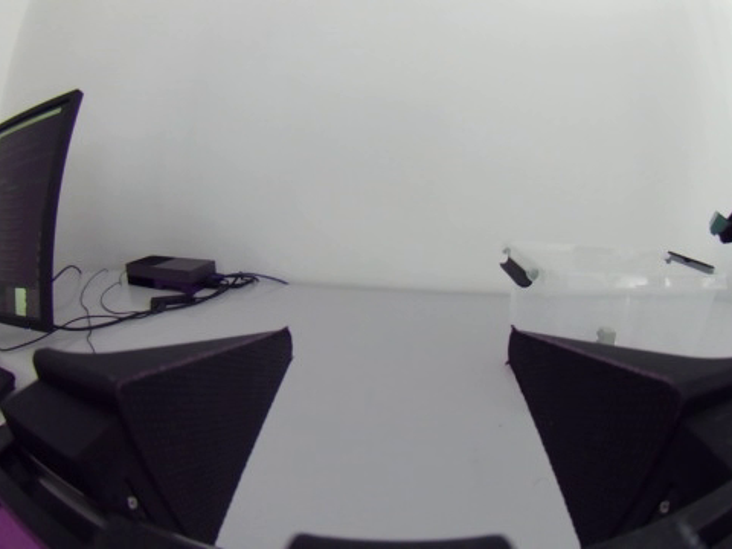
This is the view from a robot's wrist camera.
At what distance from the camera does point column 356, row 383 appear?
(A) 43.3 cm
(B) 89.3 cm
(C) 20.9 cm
(A) 43.3 cm
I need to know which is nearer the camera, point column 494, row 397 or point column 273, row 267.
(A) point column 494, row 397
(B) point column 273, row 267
(A) point column 494, row 397
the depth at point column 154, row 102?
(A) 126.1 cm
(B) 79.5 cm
(B) 79.5 cm
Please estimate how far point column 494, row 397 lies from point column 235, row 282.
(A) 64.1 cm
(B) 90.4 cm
(A) 64.1 cm
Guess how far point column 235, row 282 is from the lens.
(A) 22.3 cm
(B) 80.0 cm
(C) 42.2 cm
(B) 80.0 cm
